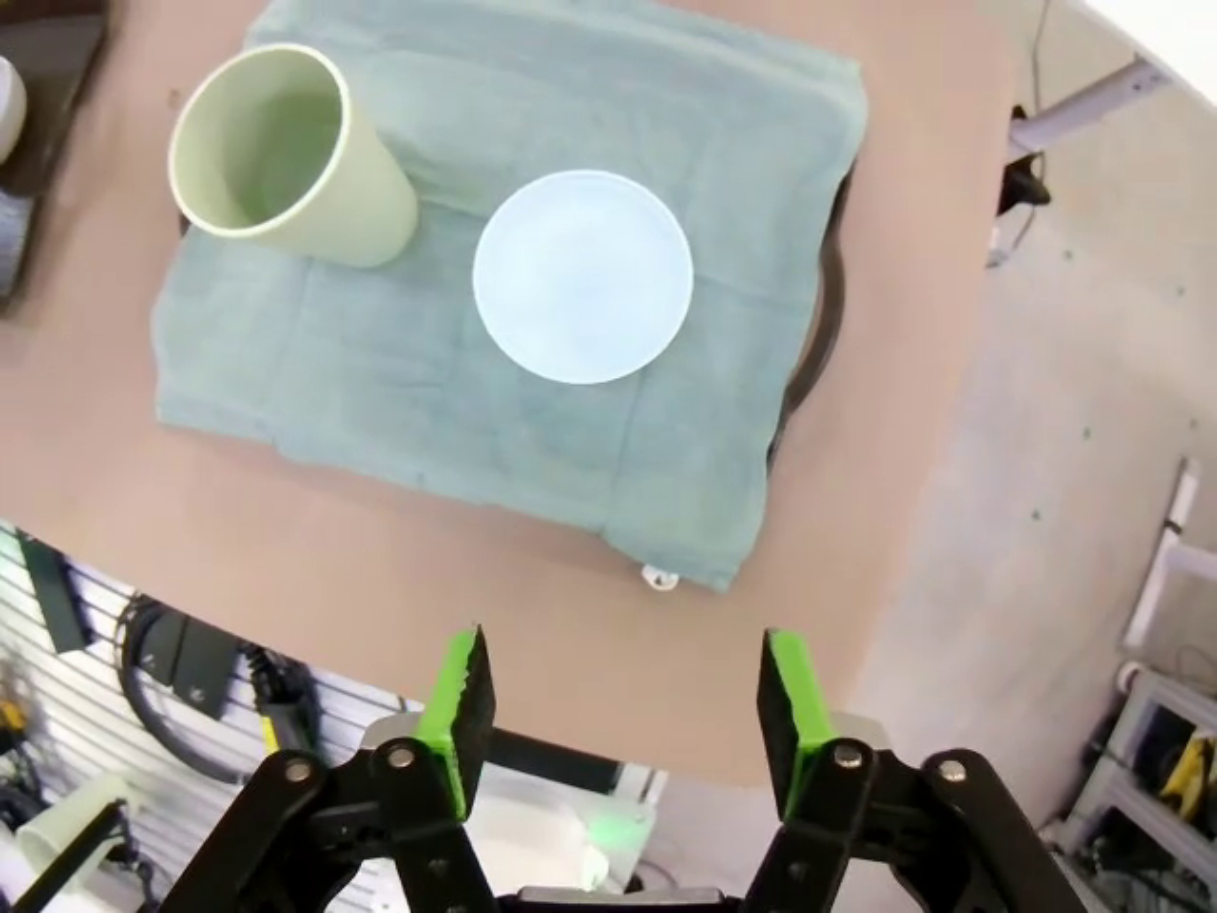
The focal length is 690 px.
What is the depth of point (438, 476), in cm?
39.6
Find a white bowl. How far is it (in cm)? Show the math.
Pixel: (580, 261)
Endpoints: (474, 277), (693, 277)
Apparent size = 693 − 474 = 219 px
Real size ≈ 11.4 cm
Depth = focal length × real size ÷ apparent size = 690 × 11.4 ÷ 219 = 35.9 cm
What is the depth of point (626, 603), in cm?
43.0
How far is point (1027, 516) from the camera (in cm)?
135.1
